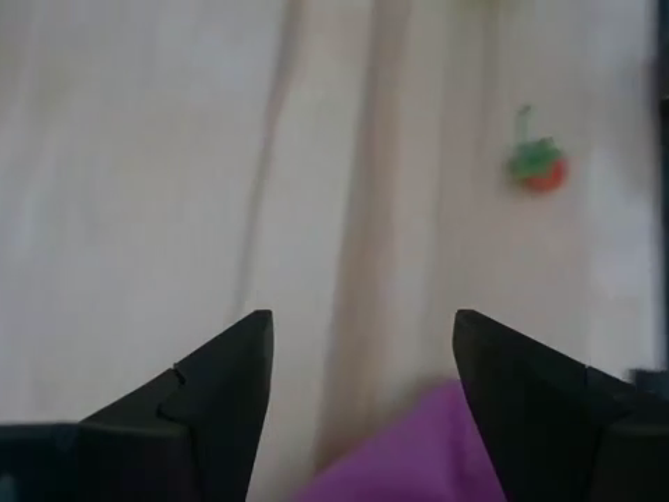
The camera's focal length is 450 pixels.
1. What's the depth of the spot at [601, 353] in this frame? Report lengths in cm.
23.9 cm
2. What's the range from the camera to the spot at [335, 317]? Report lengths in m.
0.217 m
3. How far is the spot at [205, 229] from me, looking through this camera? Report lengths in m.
0.214 m
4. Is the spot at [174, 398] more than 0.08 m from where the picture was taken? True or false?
False
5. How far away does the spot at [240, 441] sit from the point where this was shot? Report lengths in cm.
7.8 cm
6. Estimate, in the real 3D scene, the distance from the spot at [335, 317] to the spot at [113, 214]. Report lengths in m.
0.114 m
